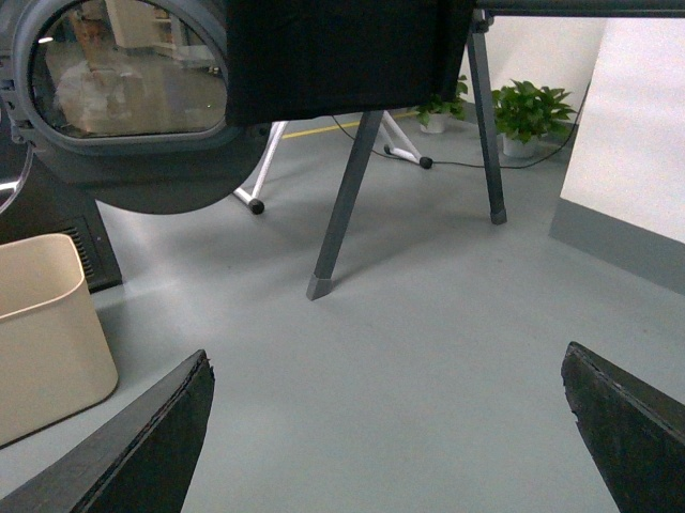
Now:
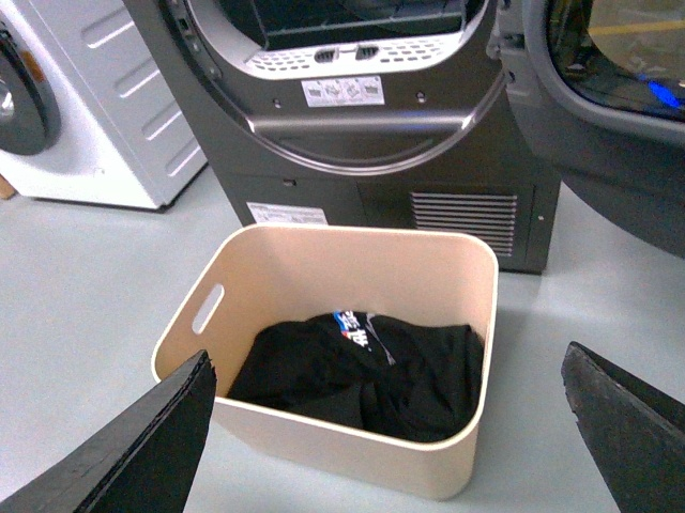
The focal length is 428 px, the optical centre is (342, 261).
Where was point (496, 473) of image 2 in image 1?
out of view
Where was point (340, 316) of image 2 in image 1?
hidden
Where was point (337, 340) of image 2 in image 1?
hidden
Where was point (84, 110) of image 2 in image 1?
out of view
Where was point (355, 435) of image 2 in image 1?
out of view
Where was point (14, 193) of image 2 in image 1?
out of view
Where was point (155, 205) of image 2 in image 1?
out of view
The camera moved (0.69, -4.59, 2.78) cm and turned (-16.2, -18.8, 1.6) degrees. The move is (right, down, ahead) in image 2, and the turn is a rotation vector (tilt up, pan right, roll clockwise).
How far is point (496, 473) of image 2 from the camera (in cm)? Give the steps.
Same point in image 1: out of view, so can't triangulate
Estimated depth ≈ 51.7 cm
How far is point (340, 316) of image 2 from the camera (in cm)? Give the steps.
Same point in image 1: hidden, so can't triangulate
Estimated depth ≈ 67.4 cm
